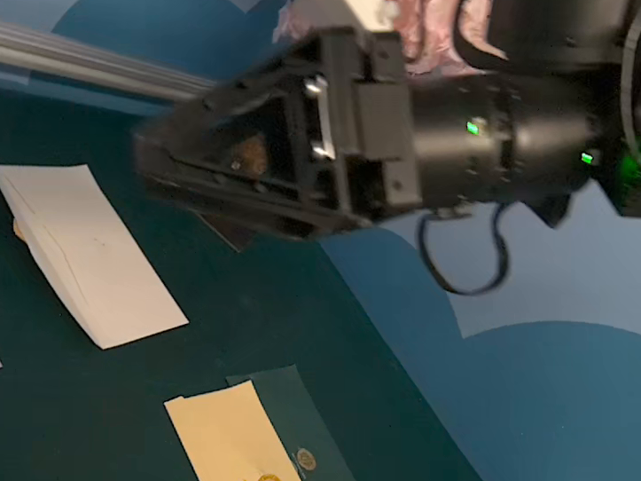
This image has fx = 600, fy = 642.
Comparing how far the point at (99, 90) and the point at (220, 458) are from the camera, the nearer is the point at (220, 458).
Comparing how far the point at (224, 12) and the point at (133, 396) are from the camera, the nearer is the point at (133, 396).
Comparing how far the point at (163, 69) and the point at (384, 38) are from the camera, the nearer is the point at (384, 38).
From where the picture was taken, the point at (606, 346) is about 76 cm away.
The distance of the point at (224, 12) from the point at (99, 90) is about 19 cm.
